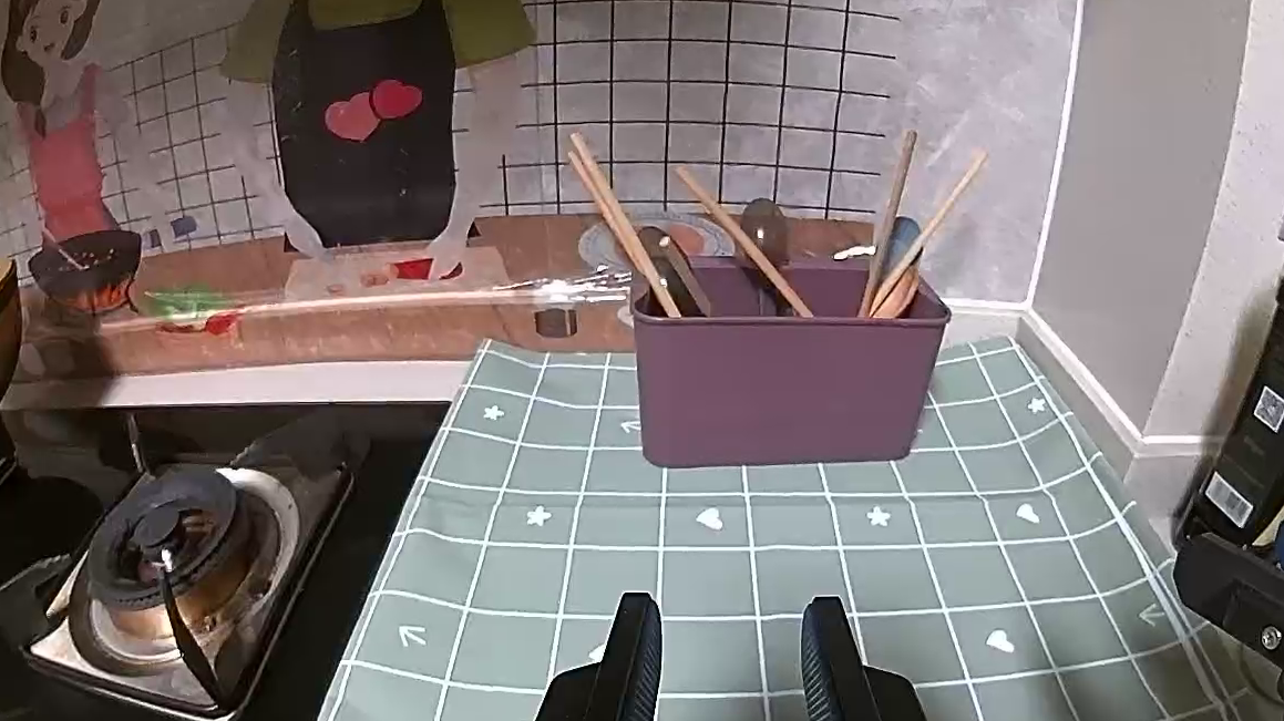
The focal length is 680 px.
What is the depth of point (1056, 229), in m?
0.490
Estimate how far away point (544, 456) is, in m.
0.435
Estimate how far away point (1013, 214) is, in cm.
49.7
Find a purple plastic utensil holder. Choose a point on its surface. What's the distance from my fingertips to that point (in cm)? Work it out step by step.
Where the fingertips would meet: at (726, 611), depth ≈ 13.1 cm
Purple plastic utensil holder: at (738, 383), depth ≈ 39.8 cm
Forward = object depth − fingertip depth = 39.8 − 13.1 = 26.7 cm
Right of the fingertips ≈ 0.7 cm
Down from the fingertips ≈ -6.4 cm
Total distance = √(forward² + right² + down²) = √(26.7² + 0.7² + (-6.4)²) = 27.5 cm
